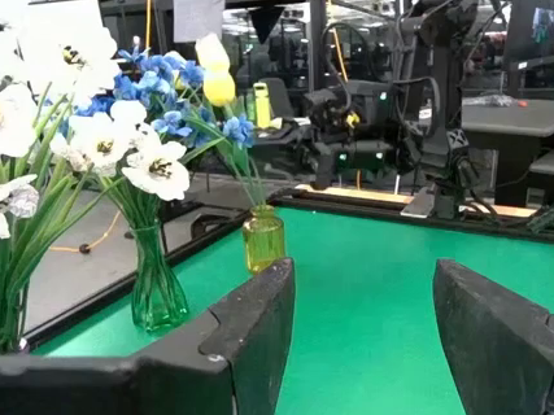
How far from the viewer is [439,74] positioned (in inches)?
24.69

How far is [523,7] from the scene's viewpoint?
0.969 meters

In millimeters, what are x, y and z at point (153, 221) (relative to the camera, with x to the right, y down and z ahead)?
(-140, 16, 503)

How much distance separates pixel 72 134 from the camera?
221mm

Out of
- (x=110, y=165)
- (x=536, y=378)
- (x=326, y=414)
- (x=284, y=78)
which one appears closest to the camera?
(x=536, y=378)

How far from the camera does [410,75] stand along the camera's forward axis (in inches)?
23.81

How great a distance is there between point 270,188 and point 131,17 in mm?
3297

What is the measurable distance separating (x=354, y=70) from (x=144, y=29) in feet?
5.974

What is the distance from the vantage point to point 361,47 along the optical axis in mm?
3284

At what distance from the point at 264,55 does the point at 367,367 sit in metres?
3.449

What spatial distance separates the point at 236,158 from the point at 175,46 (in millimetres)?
3422

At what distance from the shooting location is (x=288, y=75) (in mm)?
3550

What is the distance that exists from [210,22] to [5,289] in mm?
3604

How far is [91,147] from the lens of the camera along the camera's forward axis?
209 mm

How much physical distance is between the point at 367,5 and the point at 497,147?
8.782 ft

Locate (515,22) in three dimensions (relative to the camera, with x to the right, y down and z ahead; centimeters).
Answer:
(58.4, -45.4, 96.2)

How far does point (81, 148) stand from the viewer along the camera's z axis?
0.209 metres

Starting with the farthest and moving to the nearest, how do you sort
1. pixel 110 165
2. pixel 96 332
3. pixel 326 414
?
pixel 96 332
pixel 326 414
pixel 110 165

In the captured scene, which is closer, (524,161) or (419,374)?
(419,374)

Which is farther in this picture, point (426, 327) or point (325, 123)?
point (325, 123)

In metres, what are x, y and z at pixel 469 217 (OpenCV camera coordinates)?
(0.367, 0.019, 0.766)

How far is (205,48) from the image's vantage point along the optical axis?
0.485 meters

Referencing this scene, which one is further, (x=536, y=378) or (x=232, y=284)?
(x=232, y=284)
